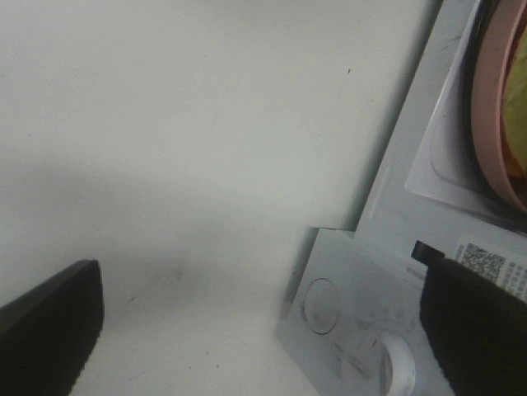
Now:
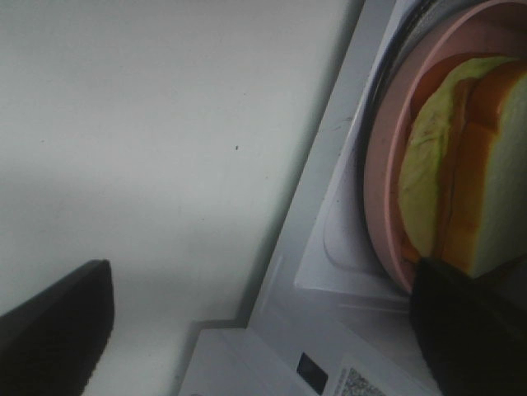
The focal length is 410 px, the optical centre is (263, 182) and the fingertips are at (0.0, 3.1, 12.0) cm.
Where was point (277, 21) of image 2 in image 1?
out of view
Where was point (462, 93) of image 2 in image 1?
out of view
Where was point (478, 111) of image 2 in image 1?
out of view
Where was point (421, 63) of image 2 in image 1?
out of view
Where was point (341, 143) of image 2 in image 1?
[449, 61]
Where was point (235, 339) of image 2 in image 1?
[349, 238]
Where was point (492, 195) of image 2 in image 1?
out of view
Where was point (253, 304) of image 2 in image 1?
[359, 216]
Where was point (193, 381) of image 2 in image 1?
[314, 269]
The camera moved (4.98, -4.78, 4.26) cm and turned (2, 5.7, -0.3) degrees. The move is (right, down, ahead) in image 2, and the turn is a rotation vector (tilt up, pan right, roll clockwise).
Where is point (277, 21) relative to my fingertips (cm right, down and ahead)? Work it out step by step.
Same point in image 1: out of view, so can't triangulate
Depth ≈ 26.2 cm
Right of the camera = (x - centre x) × depth / focal length = (277 - 263) × 26.2 / 410 = 0.9 cm
Down from the camera = (y - centre y) × depth / focal length = (21 - 182) × 26.2 / 410 = -10.3 cm
Offset = (right, down, depth) - fingertips = (0.9, -10.3, 26.2) - (0.0, 3.1, 12.0) = (0.9, -13.4, 14.2) cm
Would the fingertips close on that exact spot? no
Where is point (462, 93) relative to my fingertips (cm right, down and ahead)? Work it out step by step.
Same point in image 1: out of view, so can't triangulate
Depth ≈ 24.5 cm
Right of the camera ≈ 11.7 cm
Down from the camera ≈ -5.2 cm
Offset = (right, down, depth) - fingertips = (11.7, -5.2, 24.5) - (0.0, 3.1, 12.0) = (11.7, -8.3, 12.5) cm
Would the fingertips close on that exact spot? no
